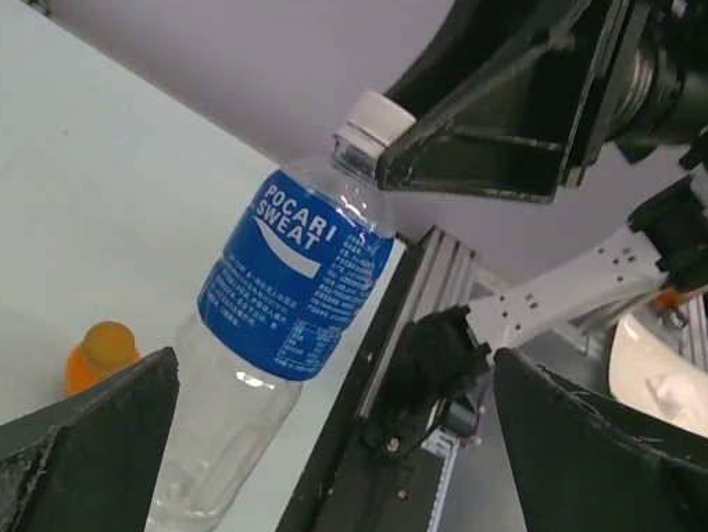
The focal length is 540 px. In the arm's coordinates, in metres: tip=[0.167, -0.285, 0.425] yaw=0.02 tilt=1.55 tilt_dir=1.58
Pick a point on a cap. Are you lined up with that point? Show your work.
Cap: at (376, 121)
Going straight down, the gripper lands at: (220, 504)
Gap right in the image ≈ 0.014 m
Gap up in the image ≈ 0.106 m
Image right, in the arm's axes = (cos(yaw), sin(yaw)) = (cos(0.02), sin(0.02)) = (1.000, 0.020)
Image up, in the arm's axes = (-sin(yaw), cos(yaw)) = (-0.020, 1.000)
Move = gap right · image right + gap up · image up = 0.014 · (1.000, 0.020) + 0.106 · (-0.020, 1.000) = (0.012, 0.106) m
Goal = tip + move = (0.167, -0.285) + (0.012, 0.106) = (0.179, -0.179) m
Length of the move = √(0.012² + 0.106²) = 0.107 m
Lined up (within 0.02 m)? 0.107 ≥ 0.02, so no
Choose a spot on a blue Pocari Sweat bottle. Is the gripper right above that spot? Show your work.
Blue Pocari Sweat bottle: at (296, 271)
Going straight down, the gripper lands at: (220, 504)
Gap right in the image ≈ -0.003 m
Gap up in the image ≈ 0.055 m
Image right, in the arm's axes = (cos(yaw), sin(yaw)) = (cos(0.02), sin(0.02)) = (1.000, 0.020)
Image up, in the arm's axes = (-sin(yaw), cos(yaw)) = (-0.020, 1.000)
Move = gap right · image right + gap up · image up = -0.003 · (1.000, 0.020) + 0.055 · (-0.020, 1.000) = (-0.004, 0.055) m
Goal = tip + move = (0.167, -0.285) + (-0.004, 0.055) = (0.163, -0.230) m
Length of the move = √((-0.004)² + 0.055²) = 0.055 m
Lined up (within 0.02 m)? 0.055 ≥ 0.02, so no
